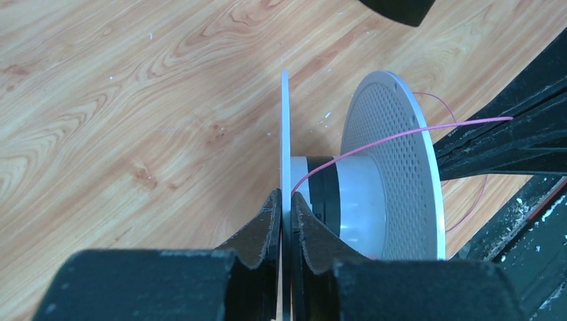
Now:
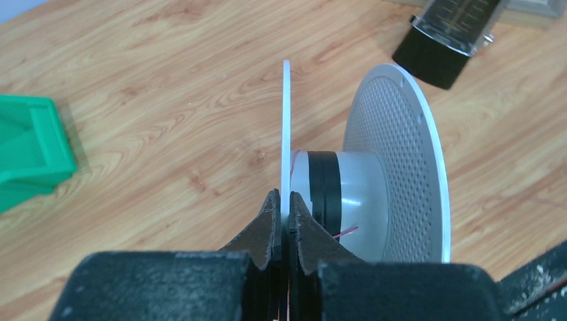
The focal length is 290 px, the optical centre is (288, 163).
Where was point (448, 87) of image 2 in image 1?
[418, 24]
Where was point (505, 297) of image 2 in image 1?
[496, 235]
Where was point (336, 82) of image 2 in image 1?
[294, 29]
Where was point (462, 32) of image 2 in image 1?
out of view
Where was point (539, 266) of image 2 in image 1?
[518, 198]
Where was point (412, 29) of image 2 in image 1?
out of view
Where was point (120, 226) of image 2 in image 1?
[50, 252]
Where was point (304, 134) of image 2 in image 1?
[267, 97]
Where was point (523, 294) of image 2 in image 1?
[507, 228]
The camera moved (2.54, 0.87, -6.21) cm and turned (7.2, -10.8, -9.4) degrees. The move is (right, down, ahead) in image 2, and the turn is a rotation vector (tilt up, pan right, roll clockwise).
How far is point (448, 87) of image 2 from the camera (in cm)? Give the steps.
Match in image 1: (418, 24)
Lens distortion: small
With the camera's turn undone = (418, 24) rotated by (-7.2, 10.8, 9.4) degrees = (502, 82)
Disparity in x = 502 − 448 = 54 px
Pixels from centre = 502 − 288 = 214 px
Depth = (focal length × move right − pixels from centre × move ahead) ÷ disparity = (290 × 2.54 − 214 × (-6.21)) ÷ 54 = (736.6 − (-1328.94)) ÷ 54 = 2065.54 ÷ 54 = 38.3 cm
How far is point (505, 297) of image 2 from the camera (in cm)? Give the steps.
Match in image 1: (496, 235)
Lens distortion: small
With the camera's turn undone = (496, 235) rotated by (-7.2, 10.8, 9.4) degrees = (586, 339)
Disparity in x = 586 − 505 = 81 px
Pixels from centre = 586 − 288 = 298 px
Depth = (focal length × move right − pixels from centre × move ahead) ÷ disparity = (290 × 2.54 − 298 × (-6.21)) ÷ 81 = (736.6 − (-1850.58)) ÷ 81 = 2587.18 ÷ 81 = 31.9 cm
